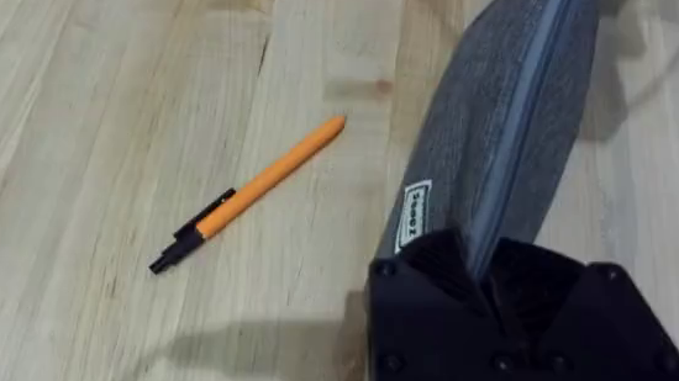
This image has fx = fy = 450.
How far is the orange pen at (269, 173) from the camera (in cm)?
26.6
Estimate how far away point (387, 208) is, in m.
0.28
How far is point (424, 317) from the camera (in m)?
0.13
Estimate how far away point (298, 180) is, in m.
0.28
